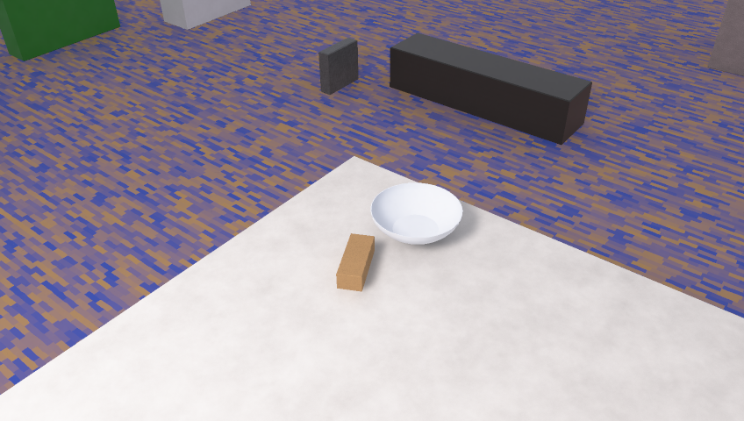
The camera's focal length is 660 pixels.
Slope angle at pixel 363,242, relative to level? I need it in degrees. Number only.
0
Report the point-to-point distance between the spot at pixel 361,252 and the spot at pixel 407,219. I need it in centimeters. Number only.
16
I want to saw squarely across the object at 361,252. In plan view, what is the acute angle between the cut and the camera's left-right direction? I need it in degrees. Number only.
12
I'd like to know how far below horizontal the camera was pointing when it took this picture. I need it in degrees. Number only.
37
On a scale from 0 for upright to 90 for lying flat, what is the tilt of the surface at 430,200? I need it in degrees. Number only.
44
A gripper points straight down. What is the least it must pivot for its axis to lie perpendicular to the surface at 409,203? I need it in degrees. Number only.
40
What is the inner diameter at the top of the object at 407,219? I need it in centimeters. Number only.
16
